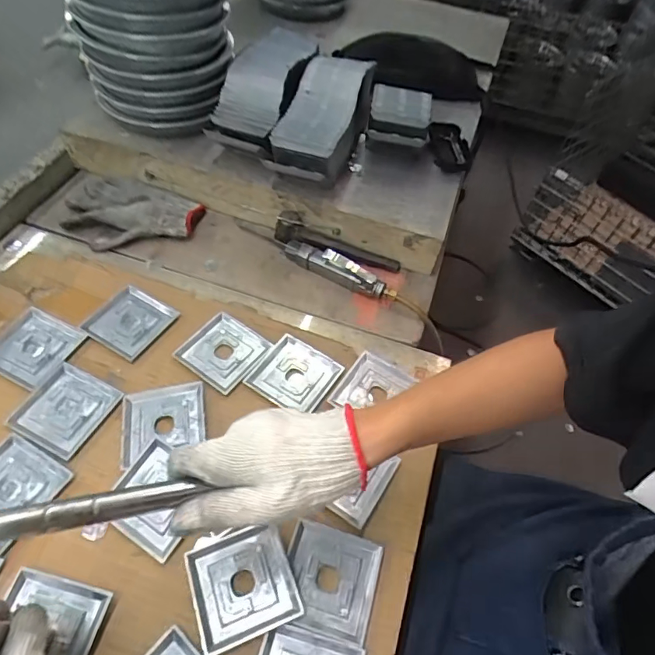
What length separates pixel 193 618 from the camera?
0.429 meters

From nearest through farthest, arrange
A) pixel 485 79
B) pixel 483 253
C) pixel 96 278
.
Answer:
pixel 96 278 → pixel 485 79 → pixel 483 253

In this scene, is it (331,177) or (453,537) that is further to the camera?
(331,177)

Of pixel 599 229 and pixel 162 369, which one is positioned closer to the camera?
pixel 162 369

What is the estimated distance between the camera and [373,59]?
0.763 m

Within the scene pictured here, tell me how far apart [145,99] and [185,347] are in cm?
39.8

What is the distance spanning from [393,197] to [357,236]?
7.8 centimetres

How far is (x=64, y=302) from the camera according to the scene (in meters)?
0.635

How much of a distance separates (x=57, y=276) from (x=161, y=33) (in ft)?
1.179

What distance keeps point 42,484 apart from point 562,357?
511 mm

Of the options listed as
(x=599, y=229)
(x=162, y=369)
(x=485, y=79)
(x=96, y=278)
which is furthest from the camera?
(x=599, y=229)

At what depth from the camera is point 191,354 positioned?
22.99 inches

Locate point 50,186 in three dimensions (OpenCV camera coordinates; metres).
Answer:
(-0.439, -0.224, 0.756)

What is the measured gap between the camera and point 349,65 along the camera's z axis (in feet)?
2.425

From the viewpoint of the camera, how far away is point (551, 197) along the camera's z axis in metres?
1.452

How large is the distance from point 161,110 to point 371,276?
0.411 m

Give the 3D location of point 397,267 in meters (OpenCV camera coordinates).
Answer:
(0.102, -0.087, 0.698)

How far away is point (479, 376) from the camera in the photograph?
15.72 inches

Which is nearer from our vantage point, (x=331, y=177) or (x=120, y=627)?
(x=120, y=627)

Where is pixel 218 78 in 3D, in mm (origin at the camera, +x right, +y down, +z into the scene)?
(-170, -386, 741)

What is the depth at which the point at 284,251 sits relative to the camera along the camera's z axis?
69.7 cm

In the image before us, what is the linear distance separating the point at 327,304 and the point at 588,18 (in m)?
1.801

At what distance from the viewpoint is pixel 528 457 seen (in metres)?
0.566
